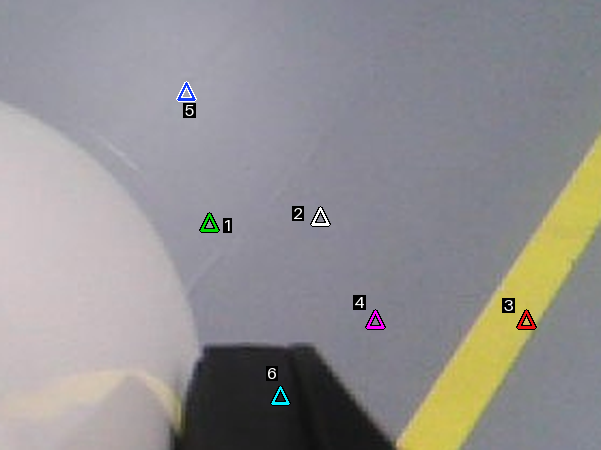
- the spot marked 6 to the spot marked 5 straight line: 1.37 metres.
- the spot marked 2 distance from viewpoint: 1.34 metres.
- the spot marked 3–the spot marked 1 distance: 0.38 metres.
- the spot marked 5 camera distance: 1.46 metres.
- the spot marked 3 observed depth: 1.29 metres.
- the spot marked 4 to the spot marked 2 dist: 0.15 metres.
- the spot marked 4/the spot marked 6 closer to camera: The spot marked 6.
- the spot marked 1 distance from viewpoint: 1.32 metres.
